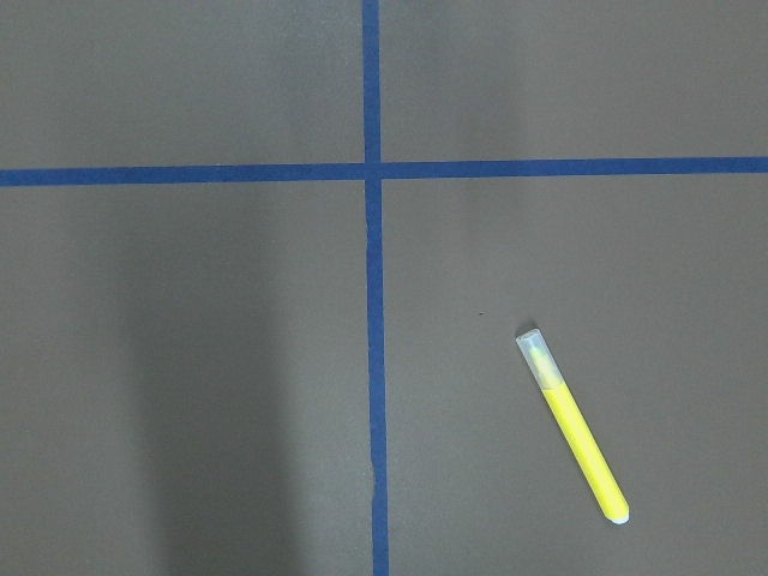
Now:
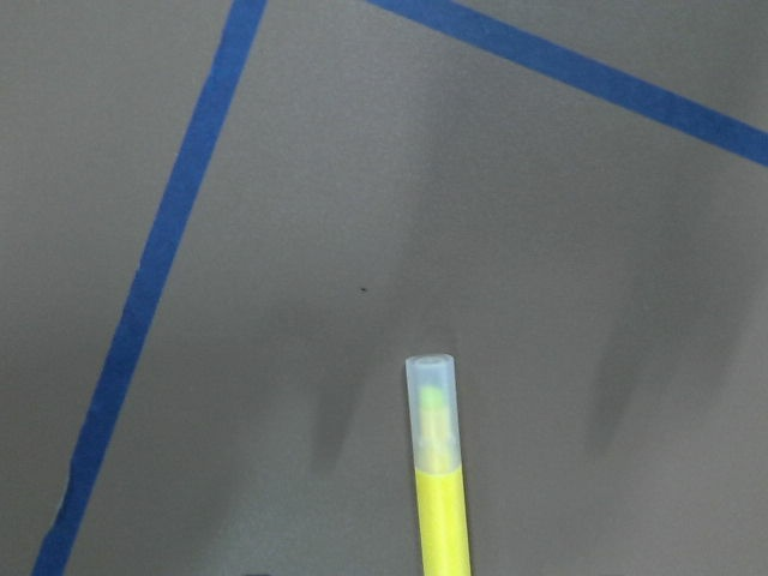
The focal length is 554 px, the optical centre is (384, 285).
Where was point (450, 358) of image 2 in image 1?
[537, 330]
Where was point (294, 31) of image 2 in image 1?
[400, 205]
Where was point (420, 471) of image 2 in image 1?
[544, 389]
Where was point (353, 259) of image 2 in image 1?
[470, 301]
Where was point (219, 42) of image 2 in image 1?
[366, 225]
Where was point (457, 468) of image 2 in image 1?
[563, 382]
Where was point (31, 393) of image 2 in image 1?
[339, 430]
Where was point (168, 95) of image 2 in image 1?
[352, 260]
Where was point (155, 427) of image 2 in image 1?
[406, 423]
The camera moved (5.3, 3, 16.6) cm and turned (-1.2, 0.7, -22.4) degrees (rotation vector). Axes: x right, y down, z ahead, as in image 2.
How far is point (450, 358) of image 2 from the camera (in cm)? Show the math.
Same point in image 1: (537, 330)
Lens distortion: small
With the camera's turn undone = (537, 330) rotated by (1.2, -0.7, 22.4) degrees = (503, 372)
Shift in x = 503 - 450 = 53 px
Pixels from centre = 503 - 384 = 119 px
Depth = (focal length * move right - pixels from centre * move ahead) / shift = (554 * 5.3 - 119 * 16.6) / 53 = (2936.2 - 1975.4) / 53 = 960.8 / 53 = 18.1 cm
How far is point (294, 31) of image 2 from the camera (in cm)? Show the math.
Same point in image 1: (400, 205)
Lens distortion: small
With the camera's turn undone = (400, 205) rotated by (1.2, -0.7, 22.4) degrees = (425, 204)
Shift in y = 204 - 31 = 173 px
Pixels from centre = 204 - 285 = -81 px
Depth = (focal length * move down - pixels from centre * move ahead) / shift = (554 * 3 - (-81) * 16.6) / 173 = (1662 - (-1344.6)) / 173 = 3006.6 / 173 = 17.4 cm
